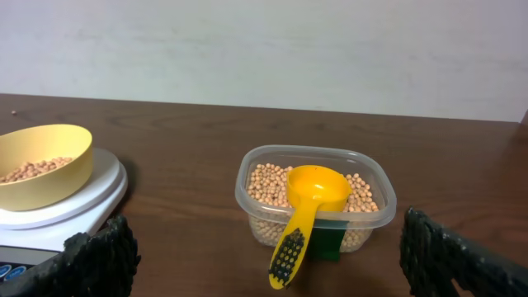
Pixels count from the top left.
does the gripper need to shift right to line up with the yellow scoop
yes
Robot, how far forward along the gripper's axis is the bowl at (39, 143) from your fingertips (metres)? Just the number.
0.23
Where is the bowl at (39, 143) left-right relative to the gripper fingers, and how far (metres)? Just the number. Count right as positive.
-0.28
I'm aiming for the scale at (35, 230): left or right from here?
left
Would moving the gripper 0.13 meters in its pointing direction leave it still before the yellow scoop?
yes
